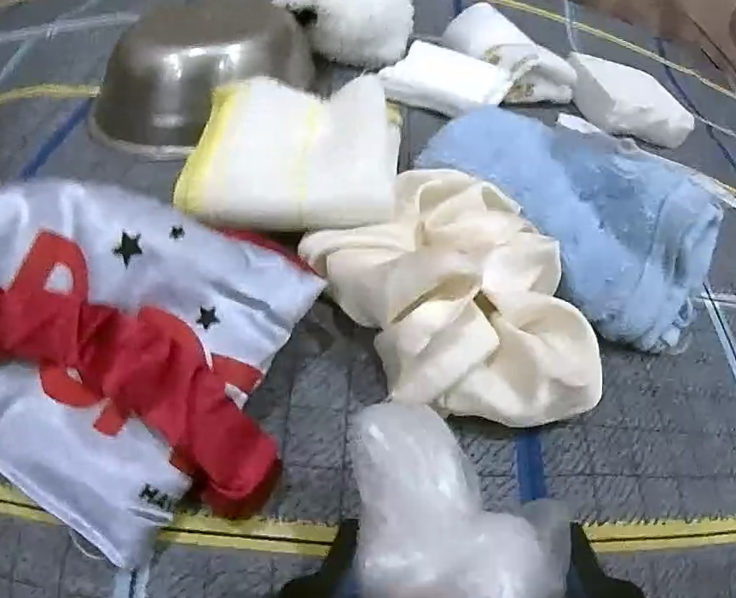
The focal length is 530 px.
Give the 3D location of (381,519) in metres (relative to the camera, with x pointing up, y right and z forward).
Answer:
(-0.043, 0.002, 0.097)

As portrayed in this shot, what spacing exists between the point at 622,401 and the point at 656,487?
0.031 metres

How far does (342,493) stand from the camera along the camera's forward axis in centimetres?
12.5

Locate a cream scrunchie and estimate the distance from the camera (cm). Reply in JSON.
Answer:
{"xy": [470, 308], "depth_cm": 13.5}

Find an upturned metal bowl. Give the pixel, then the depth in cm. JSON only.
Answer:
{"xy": [197, 69], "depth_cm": 21.2}

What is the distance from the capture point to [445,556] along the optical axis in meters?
0.090

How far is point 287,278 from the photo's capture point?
12.9 cm

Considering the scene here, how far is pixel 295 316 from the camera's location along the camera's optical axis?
0.426 ft

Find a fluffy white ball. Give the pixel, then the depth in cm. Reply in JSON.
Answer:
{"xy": [350, 18], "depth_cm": 25.4}

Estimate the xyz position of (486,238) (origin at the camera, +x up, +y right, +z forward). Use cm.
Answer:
(1.8, 3.4, 15.2)

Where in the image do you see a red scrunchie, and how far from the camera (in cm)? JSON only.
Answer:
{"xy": [146, 368], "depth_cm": 11.0}

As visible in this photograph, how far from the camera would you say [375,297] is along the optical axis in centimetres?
13.8

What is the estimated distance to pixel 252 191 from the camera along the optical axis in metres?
0.160

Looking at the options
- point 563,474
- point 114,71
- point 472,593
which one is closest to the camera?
point 472,593

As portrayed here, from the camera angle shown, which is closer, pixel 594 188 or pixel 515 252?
pixel 515 252

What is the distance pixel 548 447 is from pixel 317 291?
78 mm

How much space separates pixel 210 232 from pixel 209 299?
0.018 m

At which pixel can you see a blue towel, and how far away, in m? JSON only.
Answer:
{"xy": [581, 223], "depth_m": 0.172}

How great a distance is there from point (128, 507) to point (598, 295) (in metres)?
0.153

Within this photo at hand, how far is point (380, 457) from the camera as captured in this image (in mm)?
102

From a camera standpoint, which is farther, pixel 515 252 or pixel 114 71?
pixel 114 71

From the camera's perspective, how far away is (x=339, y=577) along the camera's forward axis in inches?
3.44
